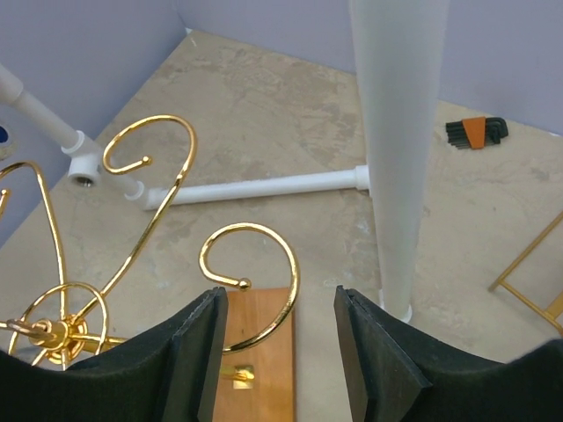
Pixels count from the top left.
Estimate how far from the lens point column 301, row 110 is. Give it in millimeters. 632 millimeters
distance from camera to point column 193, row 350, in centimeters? 9.0 centimeters
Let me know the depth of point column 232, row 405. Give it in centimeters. 44.1 centimeters
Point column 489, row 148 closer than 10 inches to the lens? no
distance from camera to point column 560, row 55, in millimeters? 423 millimeters
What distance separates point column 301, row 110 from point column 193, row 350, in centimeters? 58.0 centimeters
